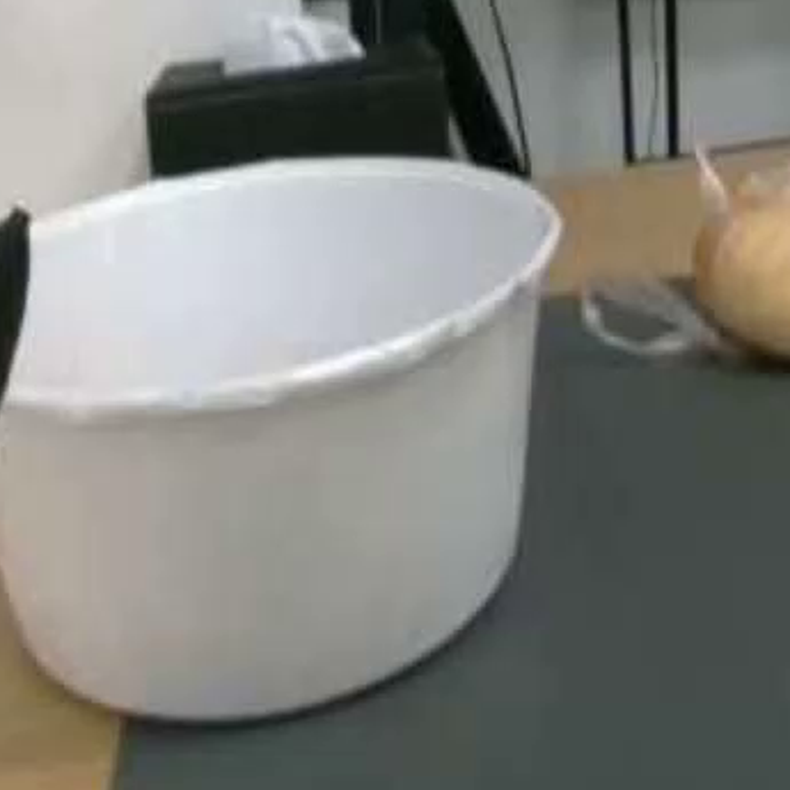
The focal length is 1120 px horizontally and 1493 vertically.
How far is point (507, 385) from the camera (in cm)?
35.0
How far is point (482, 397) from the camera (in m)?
0.339
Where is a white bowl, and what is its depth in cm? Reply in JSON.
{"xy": [255, 479], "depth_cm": 30.8}
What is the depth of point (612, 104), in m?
3.172
